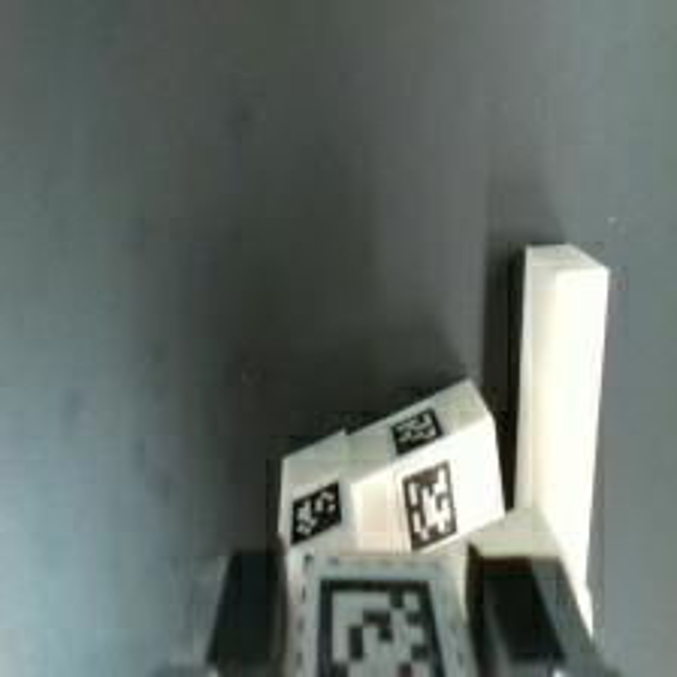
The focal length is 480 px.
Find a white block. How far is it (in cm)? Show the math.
Location: (566, 291)
Opposite edges: (520, 411), (596, 417)
Size in the image = sqrt((596 - 520)**2 + (417 - 411)**2) = 76 px
Physical size ~ 3.2 cm
Distance from the camera = focal length * physical size / size in the image = 480 * 3.2 / 76 = 20.2 cm
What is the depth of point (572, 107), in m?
0.209
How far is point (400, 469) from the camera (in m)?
0.200
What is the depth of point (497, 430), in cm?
23.2
